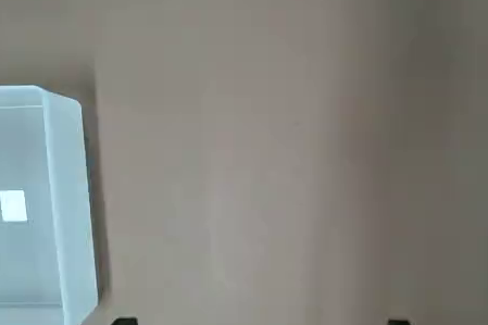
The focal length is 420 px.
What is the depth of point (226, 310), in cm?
62.5
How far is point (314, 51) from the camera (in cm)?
57.2
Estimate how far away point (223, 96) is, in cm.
58.3
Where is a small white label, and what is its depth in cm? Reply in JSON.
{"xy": [12, 205], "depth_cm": 61.1}
